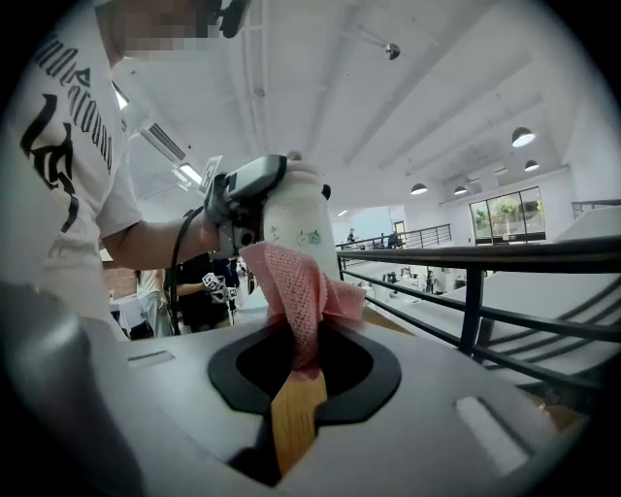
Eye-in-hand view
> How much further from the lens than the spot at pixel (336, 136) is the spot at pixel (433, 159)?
0.79m
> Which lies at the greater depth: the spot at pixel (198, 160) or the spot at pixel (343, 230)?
the spot at pixel (343, 230)
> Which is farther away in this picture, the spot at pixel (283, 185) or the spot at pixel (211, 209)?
the spot at pixel (211, 209)
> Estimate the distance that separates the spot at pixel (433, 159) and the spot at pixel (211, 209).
6.56m
